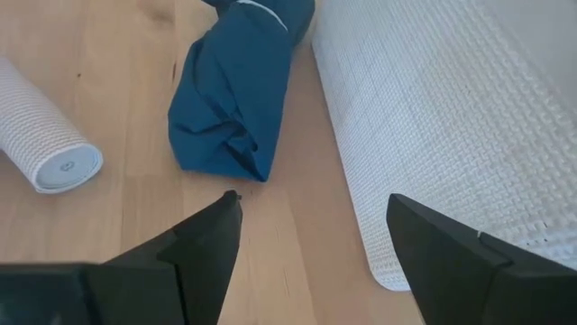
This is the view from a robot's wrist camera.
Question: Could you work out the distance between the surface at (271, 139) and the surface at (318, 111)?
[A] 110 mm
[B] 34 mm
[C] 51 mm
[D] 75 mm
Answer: A

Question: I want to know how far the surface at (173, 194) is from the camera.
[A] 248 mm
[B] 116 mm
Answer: A

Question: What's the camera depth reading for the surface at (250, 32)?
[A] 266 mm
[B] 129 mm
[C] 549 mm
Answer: A

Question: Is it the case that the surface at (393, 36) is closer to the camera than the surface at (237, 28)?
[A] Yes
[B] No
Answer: A

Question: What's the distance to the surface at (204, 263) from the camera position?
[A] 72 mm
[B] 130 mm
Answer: A

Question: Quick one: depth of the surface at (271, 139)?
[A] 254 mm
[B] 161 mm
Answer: A

